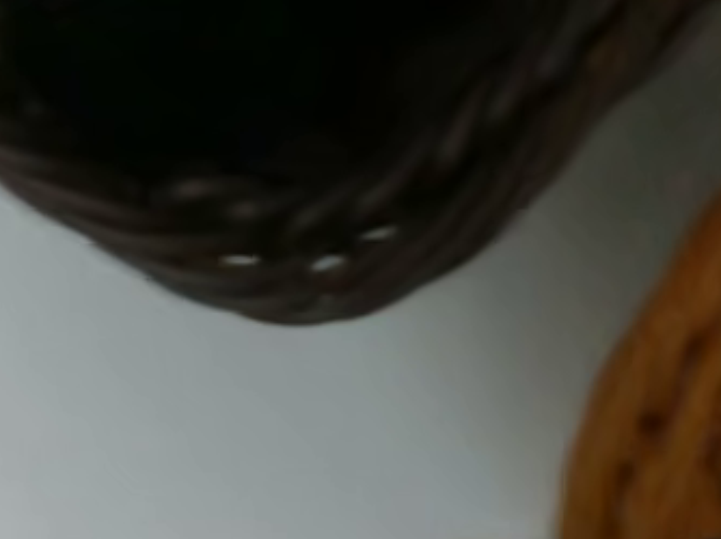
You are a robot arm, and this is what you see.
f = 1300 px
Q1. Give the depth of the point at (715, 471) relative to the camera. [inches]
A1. 9.7 inches.

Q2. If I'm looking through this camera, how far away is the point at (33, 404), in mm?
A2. 243 millimeters.

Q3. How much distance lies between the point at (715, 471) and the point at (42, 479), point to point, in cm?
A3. 12.6 centimeters.

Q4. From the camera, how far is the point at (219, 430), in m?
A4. 0.247 meters.

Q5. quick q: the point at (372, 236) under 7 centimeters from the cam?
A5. No.

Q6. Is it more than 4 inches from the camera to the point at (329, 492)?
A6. Yes.

